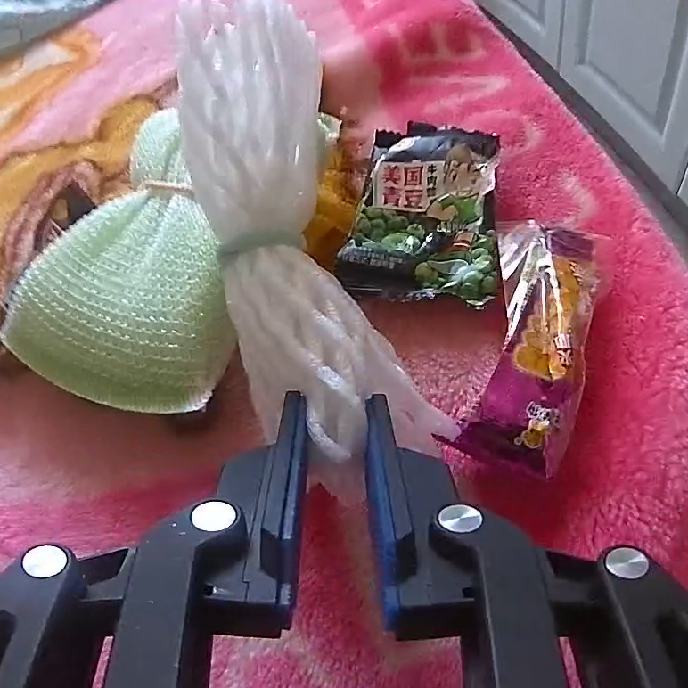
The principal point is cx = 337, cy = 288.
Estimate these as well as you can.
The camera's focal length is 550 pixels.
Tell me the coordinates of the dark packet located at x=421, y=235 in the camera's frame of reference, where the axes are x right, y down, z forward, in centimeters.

(2.9, -1.4, 18.0)

